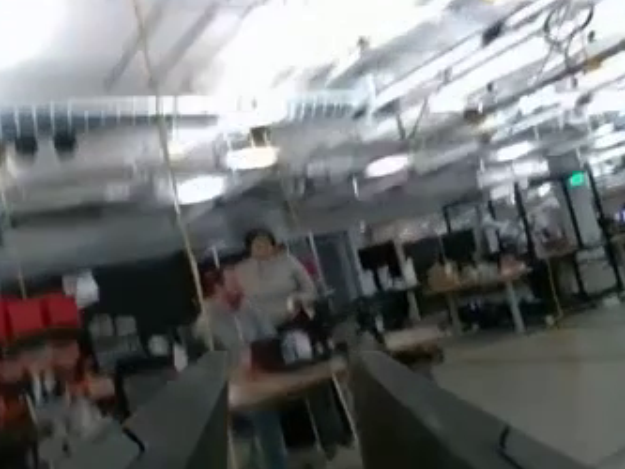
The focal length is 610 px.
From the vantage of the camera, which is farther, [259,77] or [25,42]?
[259,77]

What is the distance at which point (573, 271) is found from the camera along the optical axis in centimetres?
602.6

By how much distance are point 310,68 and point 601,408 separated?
2984 mm

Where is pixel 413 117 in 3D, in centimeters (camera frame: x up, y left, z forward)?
(107.0, -90.4, 582.2)

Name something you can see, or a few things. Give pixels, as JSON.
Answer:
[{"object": "person", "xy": [265, 287]}]

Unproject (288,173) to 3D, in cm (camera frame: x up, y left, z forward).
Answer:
(55.3, 24.2, 561.6)

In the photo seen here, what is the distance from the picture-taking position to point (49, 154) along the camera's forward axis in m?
4.359

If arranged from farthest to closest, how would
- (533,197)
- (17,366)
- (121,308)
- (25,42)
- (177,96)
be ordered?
(533,197) → (121,308) → (177,96) → (25,42) → (17,366)

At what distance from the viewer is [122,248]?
494.1 cm

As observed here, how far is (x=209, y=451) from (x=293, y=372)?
9.414ft

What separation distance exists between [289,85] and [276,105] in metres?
0.278

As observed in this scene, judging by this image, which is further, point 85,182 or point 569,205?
point 569,205

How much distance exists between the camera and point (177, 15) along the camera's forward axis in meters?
3.705

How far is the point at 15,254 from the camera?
4616mm

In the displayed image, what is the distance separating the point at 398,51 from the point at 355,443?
2.940 metres

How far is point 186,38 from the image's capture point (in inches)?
153.91

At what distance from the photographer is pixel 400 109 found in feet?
18.931

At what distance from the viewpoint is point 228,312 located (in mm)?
3186
